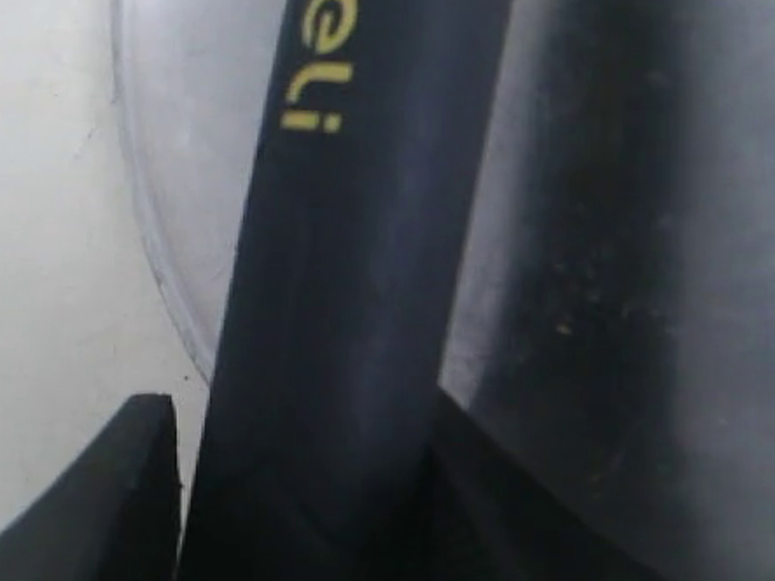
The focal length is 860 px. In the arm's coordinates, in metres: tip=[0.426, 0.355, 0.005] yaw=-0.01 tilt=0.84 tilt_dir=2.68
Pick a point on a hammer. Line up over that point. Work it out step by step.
Hammer: at (338, 268)
Where the gripper would land: (398, 428)
Offset right in the picture ~ 0.022 m (as if seen from straight overhead; perspective puts the point's pixel left of the landing spot)
Offset up in the picture ~ 0.029 m
Picture right, in the arm's axes = (cos(yaw), sin(yaw)) = (cos(-0.01), sin(-0.01)) = (1.000, -0.010)
Picture up, in the arm's axes = (-sin(yaw), cos(yaw)) = (0.010, 1.000)
Move = offset right * picture right + offset up * picture up = 0.022 * (1.000, -0.010) + 0.029 * (0.010, 1.000) = (0.022, 0.029) m
Goal = tip + move = (0.426, 0.355) + (0.022, 0.029) = (0.448, 0.384) m
Distance to move = sqrt(0.022**2 + 0.029**2) = 0.036 m
Lined up already (within 0.02 m)? 0.036 >= 0.02, so no
